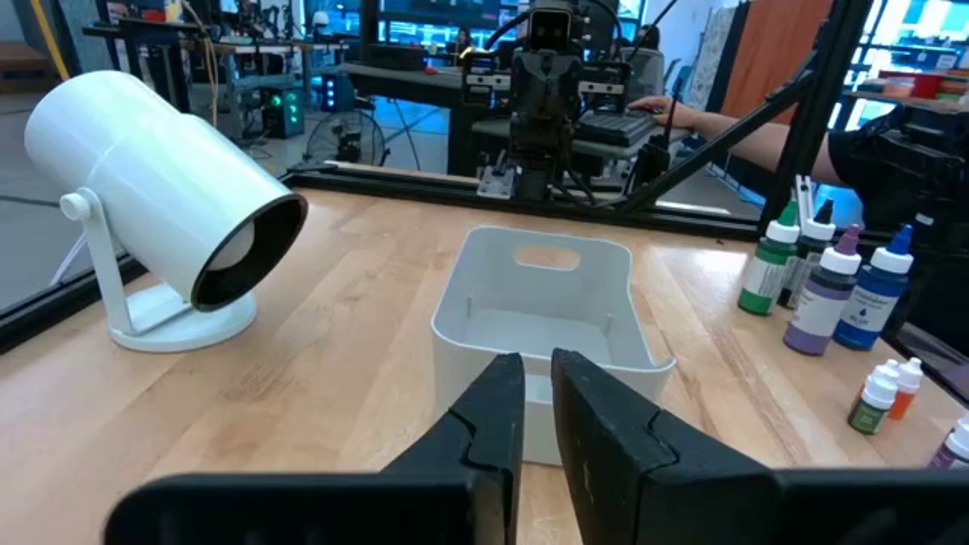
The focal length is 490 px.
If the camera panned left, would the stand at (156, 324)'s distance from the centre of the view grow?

no

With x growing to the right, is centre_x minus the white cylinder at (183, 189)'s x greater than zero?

yes

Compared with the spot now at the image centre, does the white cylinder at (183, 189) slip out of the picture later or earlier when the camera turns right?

earlier

